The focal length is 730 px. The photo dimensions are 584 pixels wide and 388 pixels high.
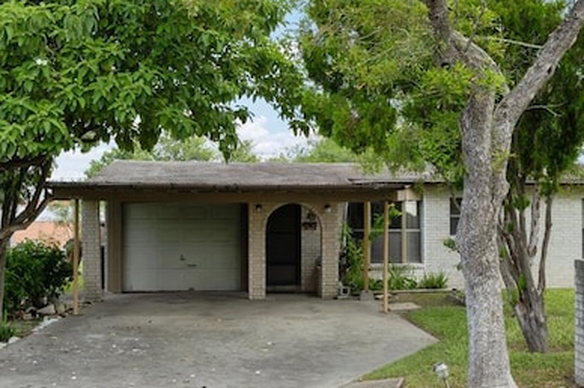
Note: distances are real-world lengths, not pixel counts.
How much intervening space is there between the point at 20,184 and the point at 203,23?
188 inches

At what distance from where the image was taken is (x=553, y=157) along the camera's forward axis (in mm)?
9450

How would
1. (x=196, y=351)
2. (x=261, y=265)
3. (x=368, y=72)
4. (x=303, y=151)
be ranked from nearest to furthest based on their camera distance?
1. (x=368, y=72)
2. (x=196, y=351)
3. (x=261, y=265)
4. (x=303, y=151)

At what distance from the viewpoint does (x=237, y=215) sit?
61.9ft

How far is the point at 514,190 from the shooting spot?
962 cm

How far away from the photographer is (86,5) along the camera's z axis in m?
8.66

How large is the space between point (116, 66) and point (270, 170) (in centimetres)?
947

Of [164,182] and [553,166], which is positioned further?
[164,182]

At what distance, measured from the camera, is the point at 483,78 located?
21.5 feet

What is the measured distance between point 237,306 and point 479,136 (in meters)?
9.62

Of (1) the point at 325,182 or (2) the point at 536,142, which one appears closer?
(2) the point at 536,142

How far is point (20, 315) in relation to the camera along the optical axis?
46.6 ft

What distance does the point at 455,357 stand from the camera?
9121mm

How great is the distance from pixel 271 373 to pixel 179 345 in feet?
8.50

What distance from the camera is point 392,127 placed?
31.3ft

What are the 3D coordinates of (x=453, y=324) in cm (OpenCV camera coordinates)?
(285, 230, 1256)

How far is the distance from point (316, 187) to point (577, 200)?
822cm

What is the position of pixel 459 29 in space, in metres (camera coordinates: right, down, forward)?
(1.76, -1.73, 7.58)

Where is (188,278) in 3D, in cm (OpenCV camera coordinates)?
(-260, 217, 1875)

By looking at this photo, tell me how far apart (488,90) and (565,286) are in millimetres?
14219

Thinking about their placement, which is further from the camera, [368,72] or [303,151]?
[303,151]

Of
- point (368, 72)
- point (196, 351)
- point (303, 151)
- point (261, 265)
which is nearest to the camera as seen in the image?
point (368, 72)

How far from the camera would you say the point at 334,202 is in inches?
623
